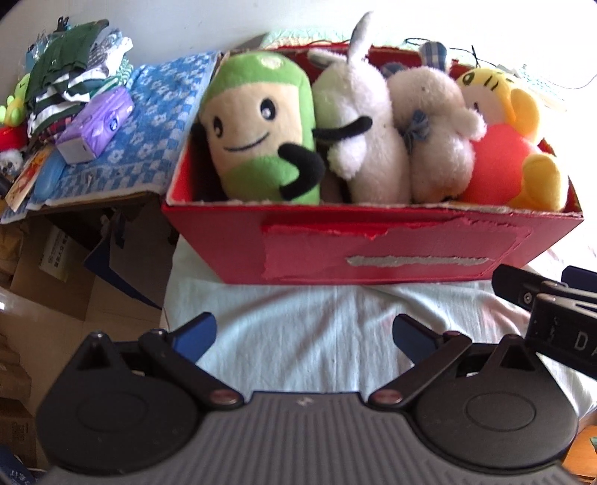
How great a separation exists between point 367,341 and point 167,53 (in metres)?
0.805

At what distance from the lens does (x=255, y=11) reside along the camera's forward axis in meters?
0.463

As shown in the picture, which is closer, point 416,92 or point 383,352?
point 416,92

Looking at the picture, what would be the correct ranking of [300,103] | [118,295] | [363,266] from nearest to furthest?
[300,103] → [363,266] → [118,295]

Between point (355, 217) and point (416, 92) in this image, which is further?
point (416, 92)

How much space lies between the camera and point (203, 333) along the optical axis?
0.391 feet

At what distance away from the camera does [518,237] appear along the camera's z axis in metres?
0.155

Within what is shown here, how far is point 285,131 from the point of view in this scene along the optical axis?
150mm

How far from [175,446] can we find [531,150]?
25.1cm

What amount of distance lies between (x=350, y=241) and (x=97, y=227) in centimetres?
90.9

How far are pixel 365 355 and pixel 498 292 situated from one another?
13.1 cm

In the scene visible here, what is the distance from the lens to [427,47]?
0.641 feet

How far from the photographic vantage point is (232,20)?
48.1 centimetres

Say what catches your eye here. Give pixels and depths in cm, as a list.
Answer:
- yellow plush (499, 149): 16.5 cm
- white plush (378, 152): 17.6 cm
- blue checked towel (149, 123): 39.0 cm
- purple tissue pack (97, 125): 33.6 cm
- red box (373, 254): 18.1 cm
- cream plush (437, 138): 17.1 cm

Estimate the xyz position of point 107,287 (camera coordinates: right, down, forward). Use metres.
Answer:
(-0.935, 0.182, 1.045)

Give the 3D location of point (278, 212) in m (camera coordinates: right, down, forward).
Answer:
(-0.015, -0.018, 0.136)

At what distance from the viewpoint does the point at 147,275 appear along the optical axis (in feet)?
2.502

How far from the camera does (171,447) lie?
0.038m
